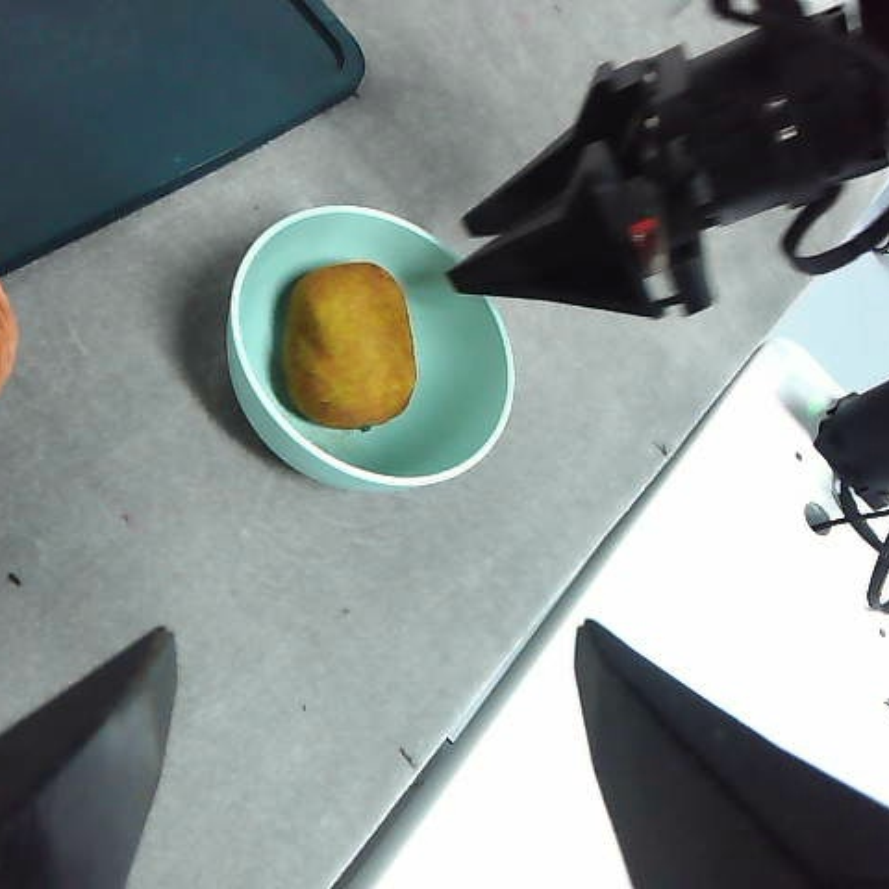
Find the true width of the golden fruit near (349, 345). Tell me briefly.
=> The golden fruit near (349, 345): about 5.3 cm.
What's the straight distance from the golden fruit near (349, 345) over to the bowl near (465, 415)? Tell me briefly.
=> approx 6.1 cm
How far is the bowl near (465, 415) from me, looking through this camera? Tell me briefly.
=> Its depth is about 35.5 cm.
